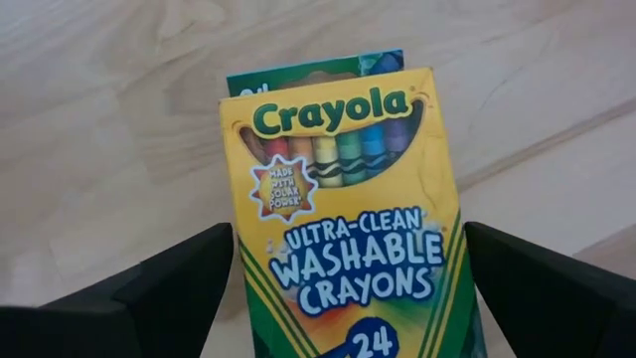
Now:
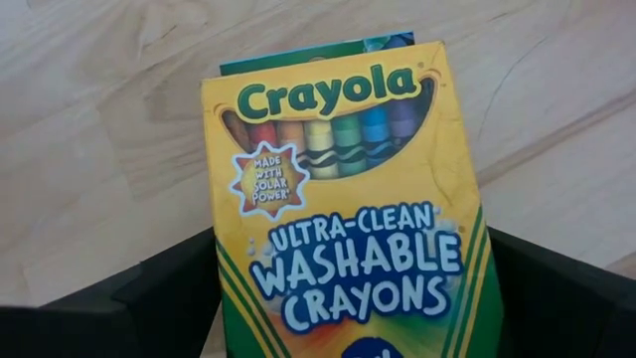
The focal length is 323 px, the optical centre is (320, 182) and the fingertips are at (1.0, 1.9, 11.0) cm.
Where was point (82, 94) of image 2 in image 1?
[102, 82]
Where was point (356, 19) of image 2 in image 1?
[361, 31]
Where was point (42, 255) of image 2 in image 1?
[67, 230]
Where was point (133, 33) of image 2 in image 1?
[152, 26]
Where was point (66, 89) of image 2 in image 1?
[87, 77]
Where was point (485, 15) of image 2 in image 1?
[478, 38]
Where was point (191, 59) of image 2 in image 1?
[208, 56]
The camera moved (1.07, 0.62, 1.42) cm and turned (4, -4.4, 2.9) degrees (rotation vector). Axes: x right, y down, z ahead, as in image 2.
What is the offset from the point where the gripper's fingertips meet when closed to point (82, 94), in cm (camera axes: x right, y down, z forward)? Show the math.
In image 1: (102, 82)
Lens distortion: small
Corrected for the turn = (102, 82) rotated by (-4, 4.4, -2.9) degrees = (136, 120)
Disparity in x = 136 - 82 = 54 px
Pixels from centre = 136 - 320 = -184 px
Depth = (focal length * move right - pixels from centre * move ahead) / disparity = (323 * 1.07 - (-184) * 1.42) / 54 = (345.61 - (-261.28)) / 54 = 606.89 / 54 = 11.2 cm
Right of the camera ≈ -8.4 cm
Down from the camera ≈ -3.1 cm
Offset = (right, down, depth) - fingertips = (-8.4, -3.1, 11.2) - (1.0, 1.9, 11.0) = (-9.4, -5.0, 0.2) cm
If I closed now, would that point be between the fingertips? no
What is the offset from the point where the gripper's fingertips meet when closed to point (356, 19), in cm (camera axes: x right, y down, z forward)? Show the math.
In image 1: (361, 31)
Lens distortion: small
Corrected for the turn = (361, 31) rotated by (-4, 4.4, -2.9) degrees = (378, 54)
Disparity in y = 54 - 19 = 35 px
Pixels from centre = 54 - 182 = -128 px
Depth = (focal length * move down - pixels from centre * move ahead) / disparity = (323 * 0.62 - (-128) * 1.42) / 35 = (200.26 - (-181.76)) / 35 = 382.02 / 35 = 10.9 cm
Right of the camera = (x - centre x) * depth / focal length = (356 - 320) * 10.9 / 323 = 1.2 cm
Down from the camera = (y - centre y) * depth / focal length = (19 - 182) * 10.9 / 323 = -5.5 cm
Offset = (right, down, depth) - fingertips = (1.2, -5.5, 10.9) - (1.0, 1.9, 11.0) = (0.2, -7.4, -0.1) cm
If I closed now, would that point be between the fingertips? no
